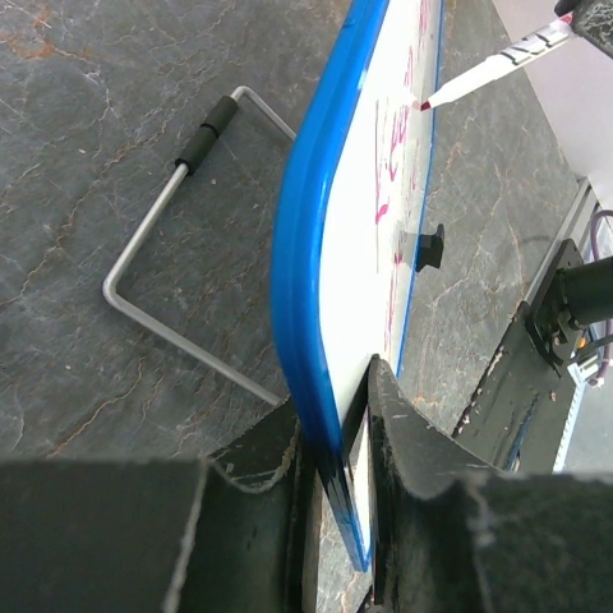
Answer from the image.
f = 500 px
[request] How far do I shift left or right to line up with the marker near (557, 32)?
a) 8.8 centimetres to the right b) 8.8 centimetres to the left
[reply] a
[request] Along the gripper's pointing direction, would the marker near (557, 32) lie beyond a 30 centimetres advance?
a) No b) Yes
[reply] a
[request] In 3D, how far are the fingertips from the board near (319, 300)?
a) 8.3 centimetres b) 11.9 centimetres c) 5.7 centimetres
[reply] a
